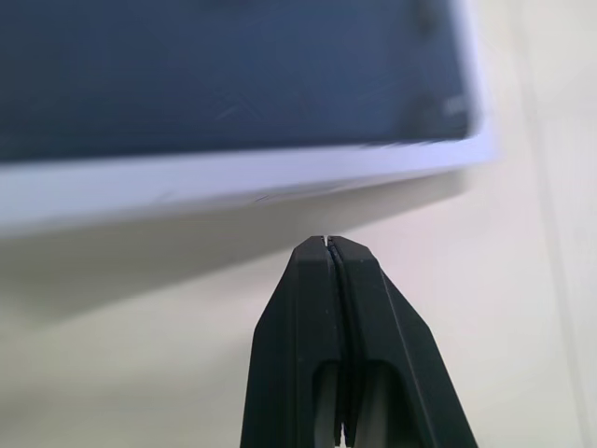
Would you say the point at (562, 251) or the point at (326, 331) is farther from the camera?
point at (562, 251)

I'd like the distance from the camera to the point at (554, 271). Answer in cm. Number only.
21.3

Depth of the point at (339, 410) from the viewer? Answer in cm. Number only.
6.4

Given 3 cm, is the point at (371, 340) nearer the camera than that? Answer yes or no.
No.

